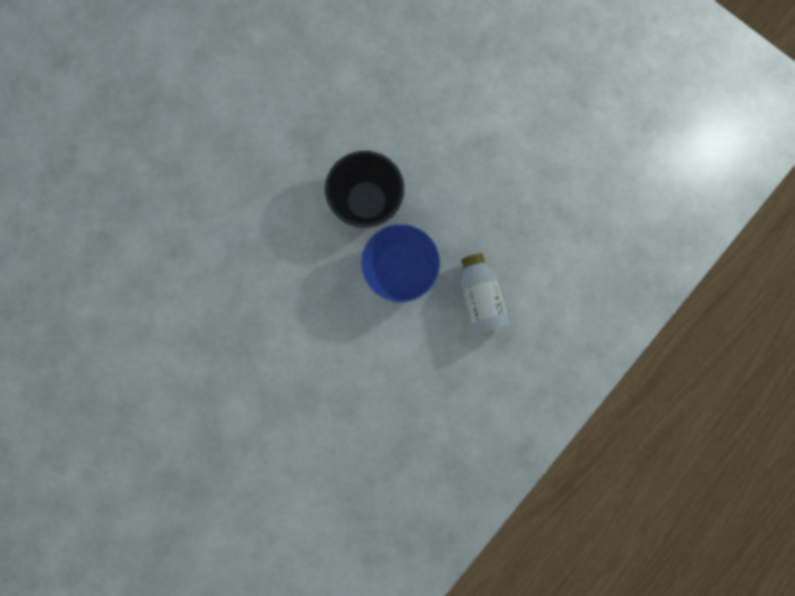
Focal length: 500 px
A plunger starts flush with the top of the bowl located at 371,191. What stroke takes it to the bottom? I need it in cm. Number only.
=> 5
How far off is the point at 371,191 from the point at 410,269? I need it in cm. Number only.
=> 12
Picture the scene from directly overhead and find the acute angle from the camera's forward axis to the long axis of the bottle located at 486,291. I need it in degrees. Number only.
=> 18
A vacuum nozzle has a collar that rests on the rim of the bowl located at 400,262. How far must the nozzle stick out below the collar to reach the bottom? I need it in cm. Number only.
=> 5
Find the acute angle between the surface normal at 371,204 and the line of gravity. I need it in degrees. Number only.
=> 1
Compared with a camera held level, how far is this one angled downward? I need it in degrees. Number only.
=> 82
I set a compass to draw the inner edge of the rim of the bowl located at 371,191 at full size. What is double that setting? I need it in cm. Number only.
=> 9
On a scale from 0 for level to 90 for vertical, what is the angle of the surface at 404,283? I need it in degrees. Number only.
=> 1
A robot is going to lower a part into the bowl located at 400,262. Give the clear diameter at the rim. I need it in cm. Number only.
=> 10
